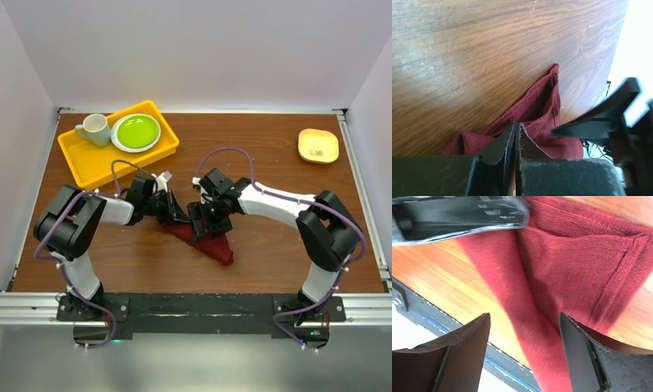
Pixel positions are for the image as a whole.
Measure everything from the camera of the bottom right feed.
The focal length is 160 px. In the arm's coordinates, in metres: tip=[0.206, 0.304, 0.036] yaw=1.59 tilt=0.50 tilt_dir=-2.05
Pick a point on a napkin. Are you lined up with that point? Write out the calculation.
Napkin: pixel (576, 257)
Where the gripper would land: (527, 310)
Offset right in the image ≈ 0.032 m
Offset up in the image ≈ 0.052 m
Image right, in the arm's axes = (cos(yaw), sin(yaw)) = (cos(1.59), sin(1.59)) = (-0.019, 1.000)
Image up, in the arm's axes = (-sin(yaw), cos(yaw)) = (-1.000, -0.019)
Move = offset right × image right + offset up × image up = 0.032 × (-0.019, 1.000) + 0.052 × (-1.000, -0.019) = (-0.053, 0.031) m
New position = tip + move = (0.206, 0.304) + (-0.053, 0.031) = (0.153, 0.335) m
Length of the move = √((-0.053)² + 0.031²) = 0.061 m
Lined up (within 0.02 m)? 0.061 ≥ 0.02, so no
